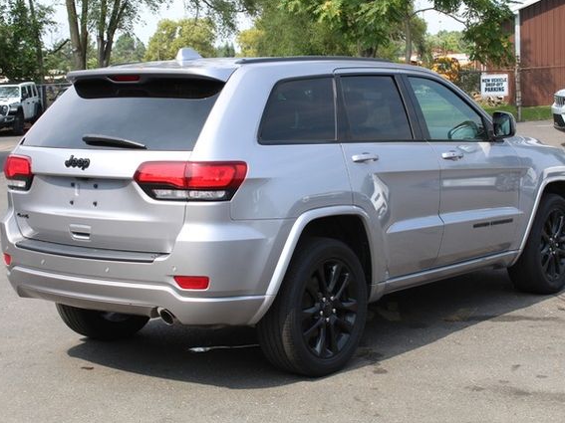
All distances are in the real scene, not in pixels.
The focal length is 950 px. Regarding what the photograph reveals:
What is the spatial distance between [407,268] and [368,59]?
1415mm

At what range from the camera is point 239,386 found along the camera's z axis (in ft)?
17.2

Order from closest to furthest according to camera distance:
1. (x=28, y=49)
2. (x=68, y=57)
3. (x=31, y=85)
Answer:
(x=31, y=85), (x=28, y=49), (x=68, y=57)

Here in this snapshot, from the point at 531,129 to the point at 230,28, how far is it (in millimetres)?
24172

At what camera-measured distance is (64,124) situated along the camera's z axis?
552 cm

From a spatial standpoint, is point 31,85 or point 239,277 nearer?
point 239,277

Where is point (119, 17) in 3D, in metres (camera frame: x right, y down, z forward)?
(-8.12, -9.65, 46.98)

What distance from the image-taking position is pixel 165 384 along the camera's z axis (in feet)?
17.4

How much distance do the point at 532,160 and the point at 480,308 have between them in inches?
46.7

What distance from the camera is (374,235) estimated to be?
18.7 feet

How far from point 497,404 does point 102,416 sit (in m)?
2.02

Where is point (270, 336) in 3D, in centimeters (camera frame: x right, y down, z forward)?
(-7, 69, 523)

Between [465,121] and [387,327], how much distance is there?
158 cm

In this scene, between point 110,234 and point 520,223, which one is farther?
point 520,223

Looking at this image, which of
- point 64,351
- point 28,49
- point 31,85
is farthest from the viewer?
point 28,49

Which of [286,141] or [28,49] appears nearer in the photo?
[286,141]

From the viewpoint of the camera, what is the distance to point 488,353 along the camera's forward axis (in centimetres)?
582

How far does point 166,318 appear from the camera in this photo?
5023mm

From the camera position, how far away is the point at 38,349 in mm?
6069

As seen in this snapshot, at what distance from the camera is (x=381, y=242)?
5.75 m

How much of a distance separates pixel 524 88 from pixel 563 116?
1613 centimetres

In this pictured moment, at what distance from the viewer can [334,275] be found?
17.9ft

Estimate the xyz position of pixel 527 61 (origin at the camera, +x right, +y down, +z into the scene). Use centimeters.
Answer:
(933, -572, 3608)
